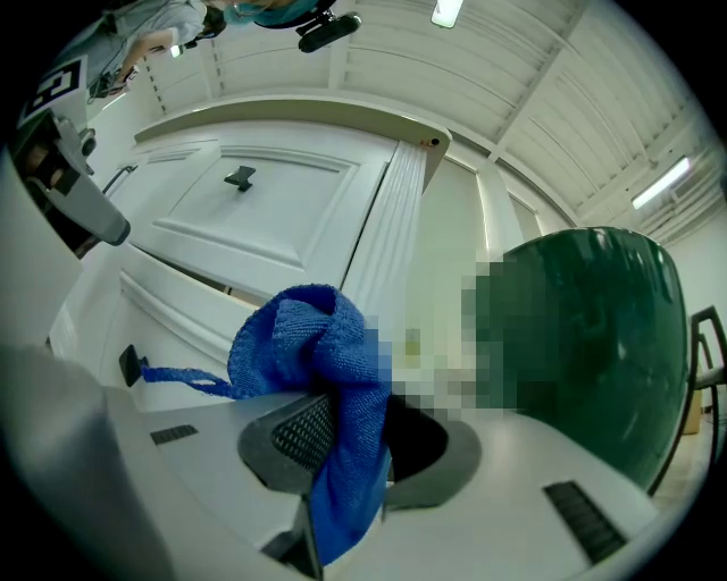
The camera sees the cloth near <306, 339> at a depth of 79 mm.
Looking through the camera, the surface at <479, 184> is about 1480 mm away.
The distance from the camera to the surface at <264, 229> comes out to 145 mm.
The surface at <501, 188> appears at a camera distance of 1347 mm.
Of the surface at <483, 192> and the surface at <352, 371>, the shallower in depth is the surface at <352, 371>.
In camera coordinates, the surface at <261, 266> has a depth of 129 mm.
